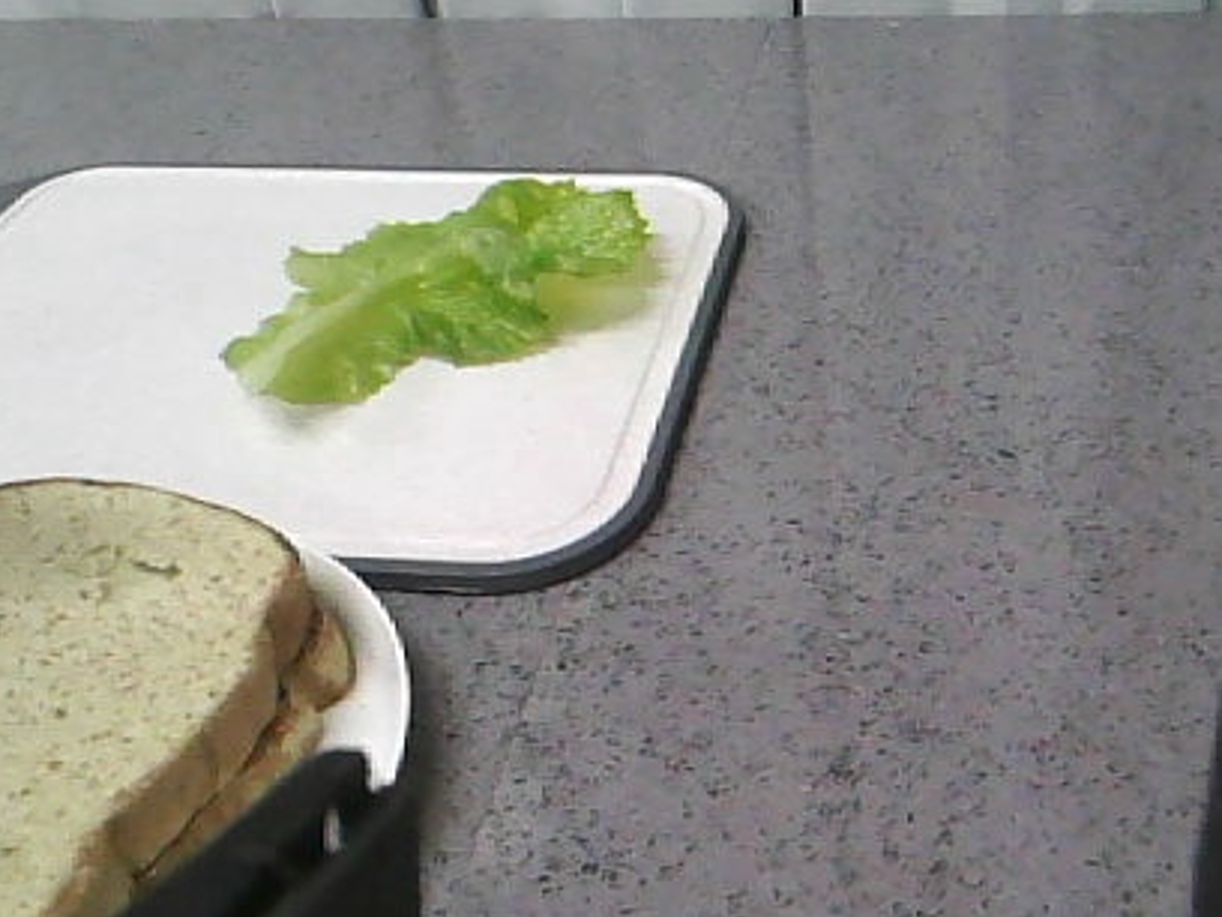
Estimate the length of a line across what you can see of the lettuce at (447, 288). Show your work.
True span: about 15.0 cm
Opposite edges: (227, 361), (645, 224)
Span in the image = sqrt((645 - 227)^2 + (361 - 224)^2) = 440 px
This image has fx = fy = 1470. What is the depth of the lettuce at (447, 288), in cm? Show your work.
Distance from the camera = focal length * true span / span in the image = 1470 * 15.0 / 440 = 50.1 cm
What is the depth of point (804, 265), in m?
0.556
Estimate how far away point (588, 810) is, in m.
0.356
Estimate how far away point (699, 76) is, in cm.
69.9
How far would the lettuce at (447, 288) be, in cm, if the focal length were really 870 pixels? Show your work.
Distance from the camera = focal length * true span / span in the image = 870 * 15.0 / 440 = 29.7 cm
